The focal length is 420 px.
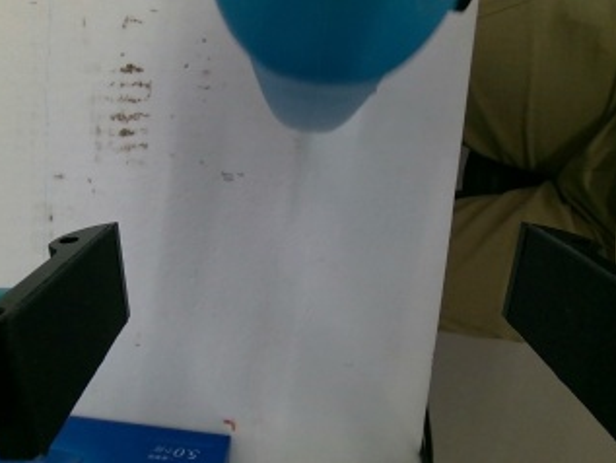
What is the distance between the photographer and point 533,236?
0.098 meters

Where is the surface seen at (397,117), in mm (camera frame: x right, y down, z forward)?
(62, -80, 302)

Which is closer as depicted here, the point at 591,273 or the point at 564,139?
the point at 591,273

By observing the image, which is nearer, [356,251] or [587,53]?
[356,251]

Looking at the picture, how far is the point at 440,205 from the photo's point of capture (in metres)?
0.309

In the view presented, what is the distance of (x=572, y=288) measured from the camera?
86 millimetres

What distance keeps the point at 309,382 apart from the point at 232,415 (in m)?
0.065

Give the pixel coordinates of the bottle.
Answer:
[323,57]

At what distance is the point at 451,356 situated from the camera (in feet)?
2.871

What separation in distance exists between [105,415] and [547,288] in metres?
0.331

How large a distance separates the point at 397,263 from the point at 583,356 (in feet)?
0.751

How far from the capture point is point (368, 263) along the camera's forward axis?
0.311 metres

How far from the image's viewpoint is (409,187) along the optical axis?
30.7 centimetres

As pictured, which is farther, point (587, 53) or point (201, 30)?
point (587, 53)

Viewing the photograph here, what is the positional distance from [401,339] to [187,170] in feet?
0.656

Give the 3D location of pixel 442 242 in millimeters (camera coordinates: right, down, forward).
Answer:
(96, 8, 311)

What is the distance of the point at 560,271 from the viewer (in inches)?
3.52

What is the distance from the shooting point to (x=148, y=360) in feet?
1.027
